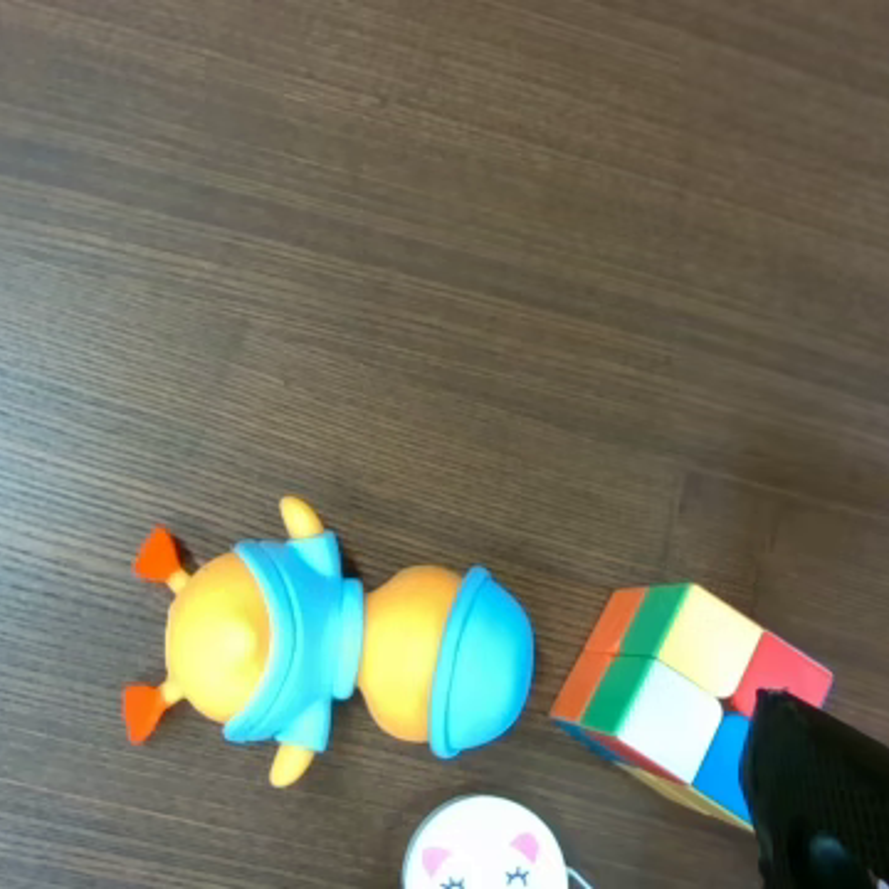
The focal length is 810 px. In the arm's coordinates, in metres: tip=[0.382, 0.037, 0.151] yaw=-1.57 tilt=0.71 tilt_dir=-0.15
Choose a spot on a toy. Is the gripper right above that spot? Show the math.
Toy: pixel (277, 638)
Spot straight below the gripper: (299, 683)
Error right in the image ≈ -0.006 m
Error up in the image ≈ 0.011 m
Image right, in the arm's axes = (cos(yaw), sin(yaw)) = (cos(-1.57), sin(-1.57)) = (0.001, -1.000)
Image up, in the arm's axes = (-sin(yaw), cos(yaw)) = (1.000, 0.001)
Move = error right * image right + error up * image up = -0.006 * (0.001, -1.000) + 0.011 * (1.000, 0.001) = (0.011, 0.006) m
Goal = tip + move = (0.382, 0.037) + (0.011, 0.006) = (0.393, 0.043) m
Distance to move = sqrt(0.011^2 + 0.006^2) = 0.013 m
Lined up (within 0.02 m)? 0.013 < 0.02, so yes
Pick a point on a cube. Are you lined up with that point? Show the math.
Cube: pixel (784, 670)
Spot straight below the gripper: (299, 683)
Error right in the image ≈ 0.136 m
Error up in the image ≈ 0.004 m
Image right, in the arm's axes = (cos(yaw), sin(yaw)) = (cos(-1.57), sin(-1.57)) = (0.001, -1.000)
Image up, in the arm's axes = (-sin(yaw), cos(yaw)) = (1.000, 0.001)
Move = error right * image right + error up * image up = 0.136 * (0.001, -1.000) + 0.004 * (1.000, 0.001) = (0.004, -0.136) m
Goal = tip + move = (0.382, 0.037) + (0.004, -0.136) = (0.386, -0.099) m
Distance to move = sqrt(0.004^2 + (-0.136)^2) = 0.136 m
Lined up (within 0.02 m)? 0.136 >= 0.02, so no
